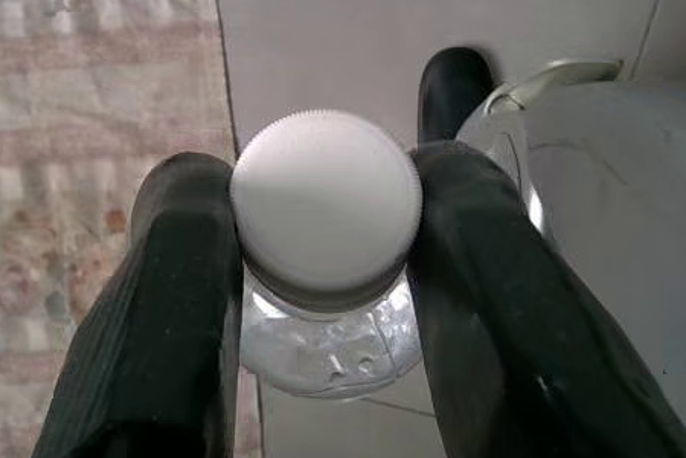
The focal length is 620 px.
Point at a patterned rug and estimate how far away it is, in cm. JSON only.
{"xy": [37, 38], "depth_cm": 66.0}
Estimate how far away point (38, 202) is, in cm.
68.7
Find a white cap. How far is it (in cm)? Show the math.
Pixel: (325, 185)
Opposite edges: (326, 110), (326, 310)
Span in the image = 310 - 110 = 200 px
Real span ≈ 2.8 cm
Depth = focal length * real span / span in the image = 620 * 2.8 / 200 = 8.7 cm
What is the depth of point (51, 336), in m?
0.710
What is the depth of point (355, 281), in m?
0.081
